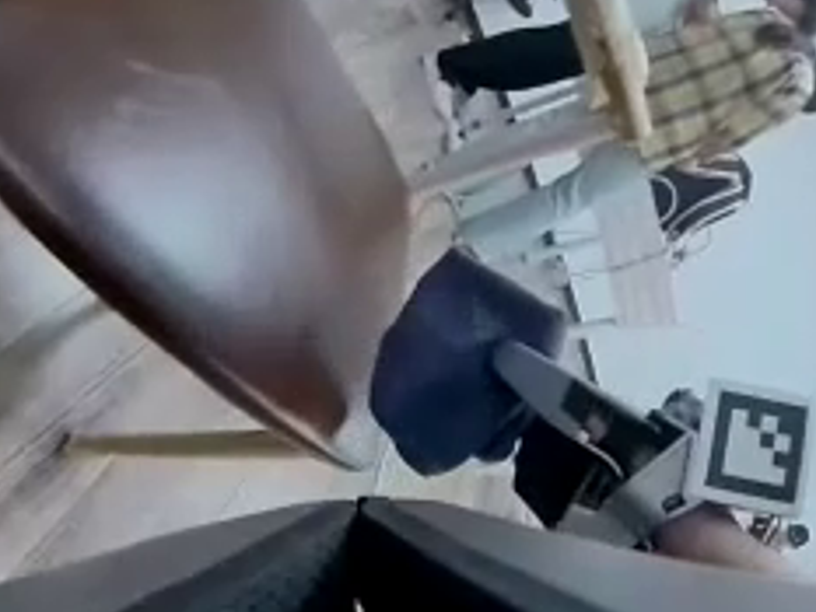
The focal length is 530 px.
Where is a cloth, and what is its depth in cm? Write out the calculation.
Position in the image: (460, 361)
Opposite edges: (409, 464), (513, 282)
Size in pixels = √((513 − 409)² + (464 − 282)²) = 210 px
True size ≈ 14.3 cm
Distance from the camera = focal length × true size / size in pixels = 530 × 14.3 / 210 = 36.1 cm
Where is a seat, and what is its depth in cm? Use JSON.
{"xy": [176, 176], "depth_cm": 28.6}
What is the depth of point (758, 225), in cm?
315.4
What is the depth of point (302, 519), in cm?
9.8
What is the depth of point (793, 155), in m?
2.916
